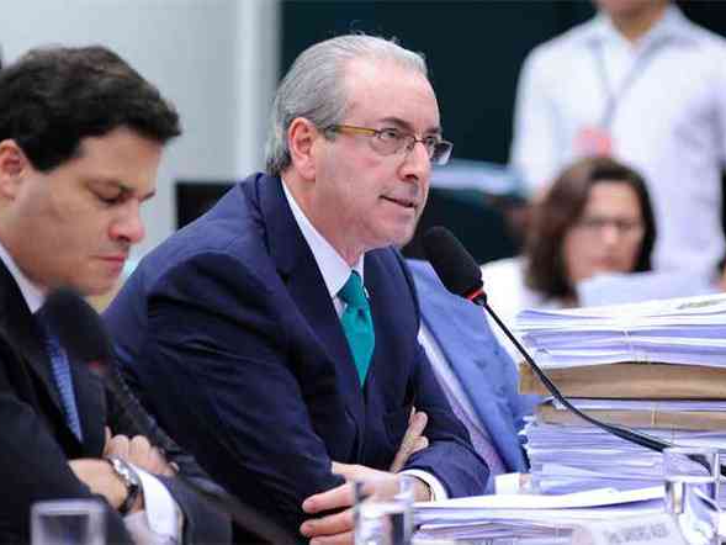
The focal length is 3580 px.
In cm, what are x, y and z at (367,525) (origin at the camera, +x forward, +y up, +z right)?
(374, -26, 1)

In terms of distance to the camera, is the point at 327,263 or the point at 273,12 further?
the point at 273,12

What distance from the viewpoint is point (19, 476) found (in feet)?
13.3

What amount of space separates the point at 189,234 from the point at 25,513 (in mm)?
1102

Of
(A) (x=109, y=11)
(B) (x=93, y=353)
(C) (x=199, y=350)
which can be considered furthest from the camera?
(A) (x=109, y=11)

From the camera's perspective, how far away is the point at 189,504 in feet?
13.8

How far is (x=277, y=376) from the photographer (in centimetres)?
499

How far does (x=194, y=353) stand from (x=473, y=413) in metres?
1.15

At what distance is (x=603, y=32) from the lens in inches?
439

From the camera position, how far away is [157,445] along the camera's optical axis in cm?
452

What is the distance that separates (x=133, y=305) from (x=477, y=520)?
0.79 m

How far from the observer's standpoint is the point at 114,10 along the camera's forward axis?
11303mm

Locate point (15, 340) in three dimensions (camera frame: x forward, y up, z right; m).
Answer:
(4.30, -0.08, -0.42)

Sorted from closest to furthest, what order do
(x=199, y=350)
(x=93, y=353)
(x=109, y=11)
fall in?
(x=93, y=353) < (x=199, y=350) < (x=109, y=11)

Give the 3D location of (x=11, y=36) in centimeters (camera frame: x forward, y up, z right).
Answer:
(1051, 69, -103)

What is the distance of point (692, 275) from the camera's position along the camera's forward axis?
32.6ft

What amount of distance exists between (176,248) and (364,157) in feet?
1.21

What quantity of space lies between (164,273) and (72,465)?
0.76 metres

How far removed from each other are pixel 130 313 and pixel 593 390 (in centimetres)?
69

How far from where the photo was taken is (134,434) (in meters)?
4.67

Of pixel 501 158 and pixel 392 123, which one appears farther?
pixel 501 158

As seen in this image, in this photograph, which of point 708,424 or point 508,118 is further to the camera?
point 508,118

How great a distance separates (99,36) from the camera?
437 inches
